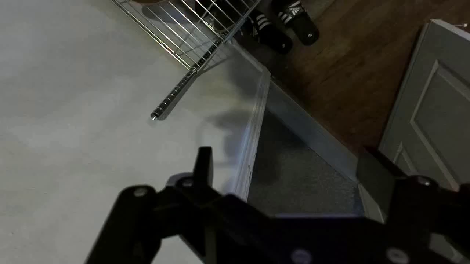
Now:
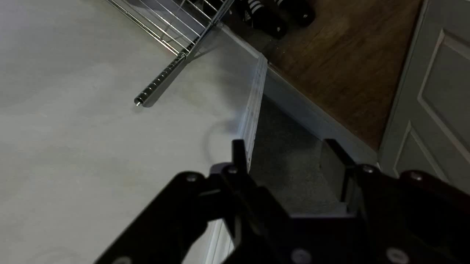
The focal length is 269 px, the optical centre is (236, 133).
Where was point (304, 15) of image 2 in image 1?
[309, 35]
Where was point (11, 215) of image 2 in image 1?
[45, 218]
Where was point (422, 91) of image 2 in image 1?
[415, 115]
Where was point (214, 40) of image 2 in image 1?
[223, 53]
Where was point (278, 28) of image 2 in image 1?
[283, 45]
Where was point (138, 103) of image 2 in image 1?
[154, 117]
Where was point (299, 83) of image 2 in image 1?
[299, 97]
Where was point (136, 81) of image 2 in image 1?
[151, 95]
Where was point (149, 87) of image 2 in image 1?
[164, 102]
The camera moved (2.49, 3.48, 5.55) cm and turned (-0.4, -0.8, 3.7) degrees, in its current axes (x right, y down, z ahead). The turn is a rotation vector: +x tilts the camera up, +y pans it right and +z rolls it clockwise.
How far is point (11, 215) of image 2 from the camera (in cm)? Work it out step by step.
Match in image 1: (45, 218)
Lens distortion: small
Without the rotation = (45, 218) rotated by (0.4, 0.8, -3.7) degrees = (57, 227)
Parallax in x = 57 - 11 = 46 px
Pixels from centre = 57 - 236 = -179 px
Depth = (focal length * move right - pixels from centre * move ahead) / parallax = (269 * 2.49 - (-179) * 5.55) / 46 = (669.81 - (-993.45)) / 46 = 1663.26 / 46 = 36.2 cm
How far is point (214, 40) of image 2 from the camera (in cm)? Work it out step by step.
Match in image 1: (223, 53)
Lens distortion: small
Without the rotation = (223, 53) rotated by (0.4, 0.8, -3.7) degrees = (222, 52)
Parallax in y = 52 - 40 = 12 px
Pixels from centre = 52 - 133 = -81 px
Depth = (focal length * move down - pixels from centre * move ahead) / parallax = (269 * 3.48 - (-81) * 5.55) / 12 = (936.12 - (-449.55)) / 12 = 1385.67 / 12 = 115.5 cm
